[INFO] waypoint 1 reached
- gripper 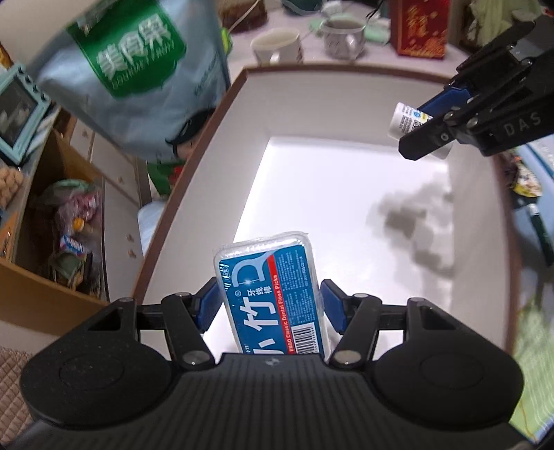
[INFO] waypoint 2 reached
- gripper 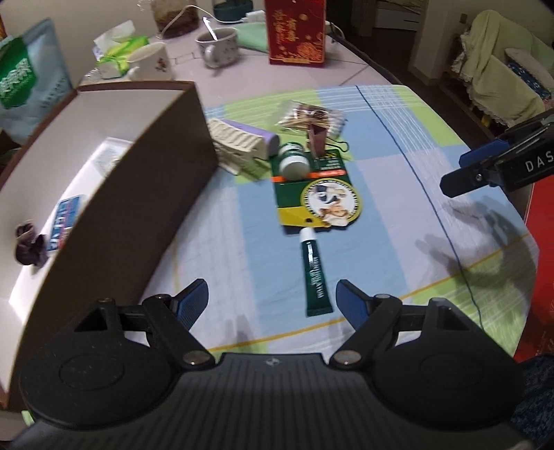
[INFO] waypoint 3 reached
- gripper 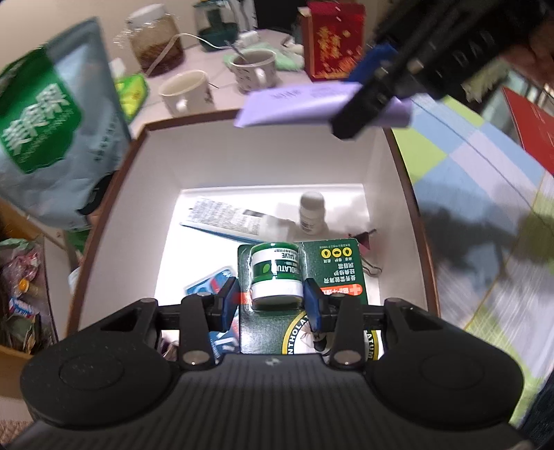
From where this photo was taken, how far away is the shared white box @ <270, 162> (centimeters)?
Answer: 28.9 centimetres
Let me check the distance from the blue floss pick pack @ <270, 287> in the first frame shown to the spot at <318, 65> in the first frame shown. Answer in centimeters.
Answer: 21.6 centimetres
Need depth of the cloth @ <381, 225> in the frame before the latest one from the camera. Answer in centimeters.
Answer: 25.8 centimetres
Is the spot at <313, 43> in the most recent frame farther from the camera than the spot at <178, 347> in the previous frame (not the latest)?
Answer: yes
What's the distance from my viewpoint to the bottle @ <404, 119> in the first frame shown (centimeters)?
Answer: 15.1 centimetres
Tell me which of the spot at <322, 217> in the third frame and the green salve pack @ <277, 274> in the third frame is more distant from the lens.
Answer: the spot at <322, 217> in the third frame
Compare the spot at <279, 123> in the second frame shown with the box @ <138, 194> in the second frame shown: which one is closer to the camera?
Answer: the box @ <138, 194> in the second frame shown
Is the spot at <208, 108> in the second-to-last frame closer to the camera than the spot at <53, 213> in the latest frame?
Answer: no
